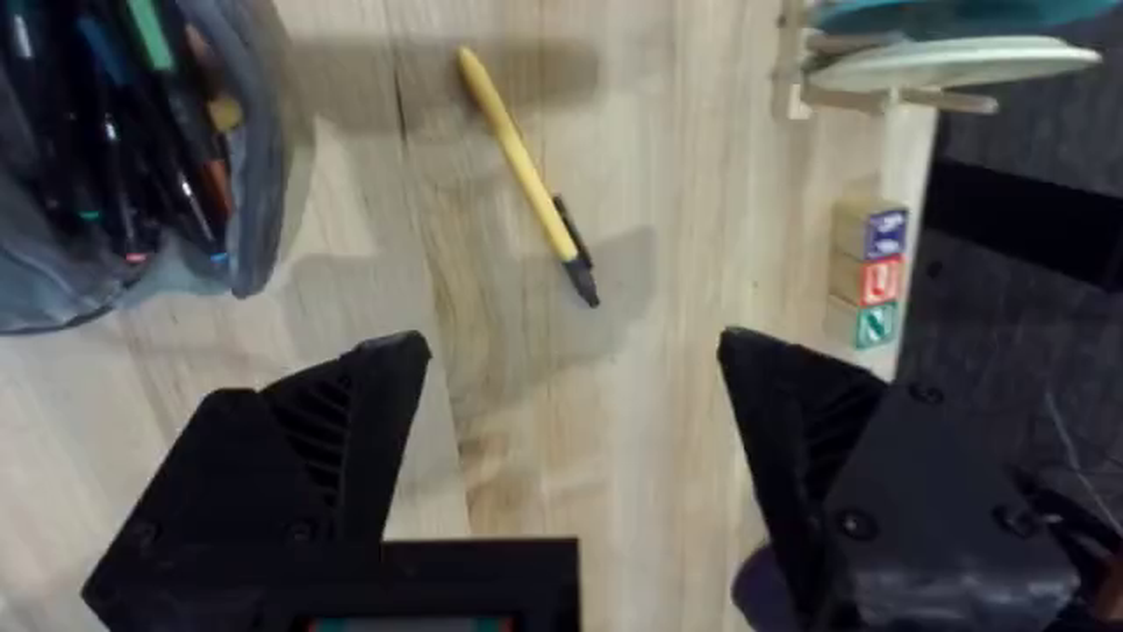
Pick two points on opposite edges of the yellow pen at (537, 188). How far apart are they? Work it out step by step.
Physical size ≈ 14.4 cm
Endpoints: (463, 48), (598, 303)
Size in pixels = √((598 − 463)² + (303 − 48)²) = 289 px
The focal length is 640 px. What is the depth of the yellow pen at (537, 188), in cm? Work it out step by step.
Distance = focal length × physical size ÷ size in pixels = 640 × 14.4 ÷ 289 = 31.9 cm
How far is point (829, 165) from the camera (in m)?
0.377
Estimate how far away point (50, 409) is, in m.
0.286
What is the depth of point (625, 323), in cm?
36.9
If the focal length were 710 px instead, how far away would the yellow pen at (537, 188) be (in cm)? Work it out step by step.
Distance = focal length × physical size ÷ size in pixels = 710 × 14.4 ÷ 289 = 35.4 cm
